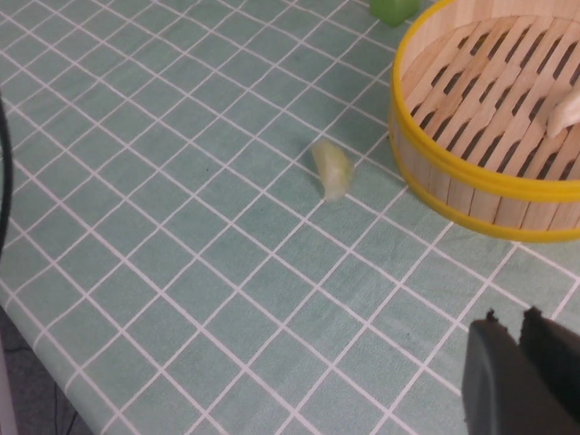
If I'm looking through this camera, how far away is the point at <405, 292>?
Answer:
409 mm
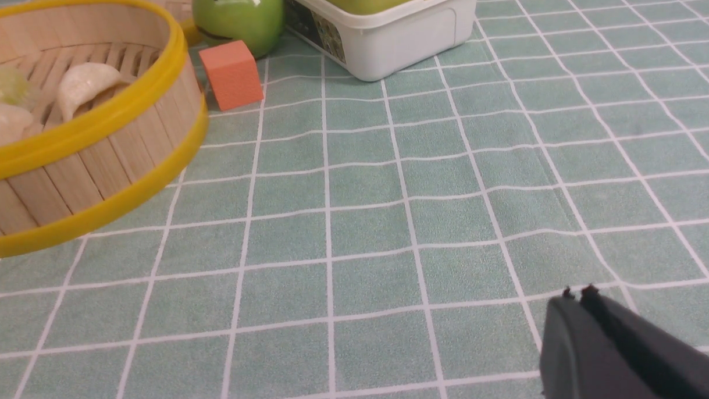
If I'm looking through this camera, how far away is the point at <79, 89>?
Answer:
365 mm
